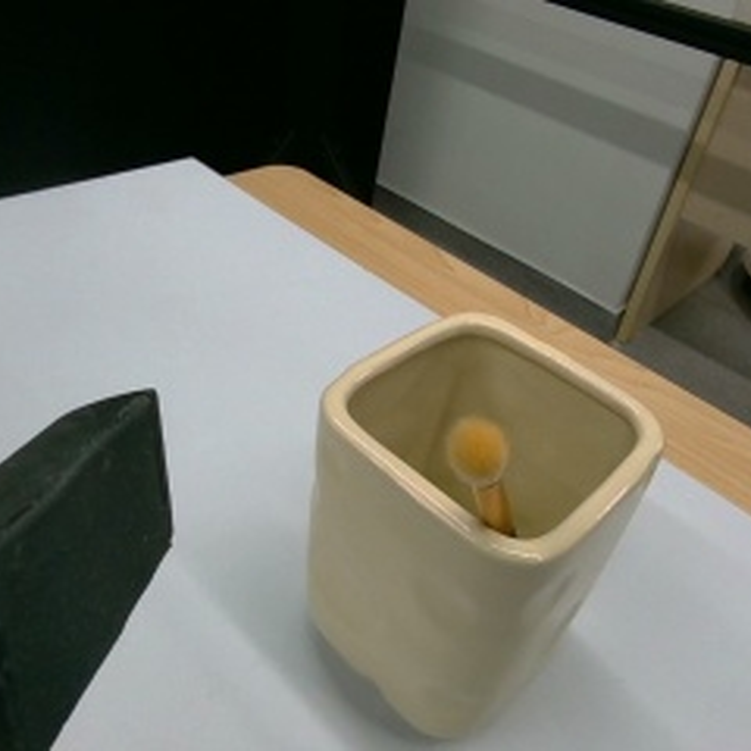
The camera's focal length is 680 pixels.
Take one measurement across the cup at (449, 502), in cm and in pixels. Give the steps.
Actual size ≈ 12.3 cm
Edges: (350, 665), (547, 345)
Apparent size = √((547 − 350)² + (665 − 345)²) = 376 px
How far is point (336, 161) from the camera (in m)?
1.523
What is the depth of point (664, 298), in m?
1.625
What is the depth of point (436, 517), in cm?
16.2
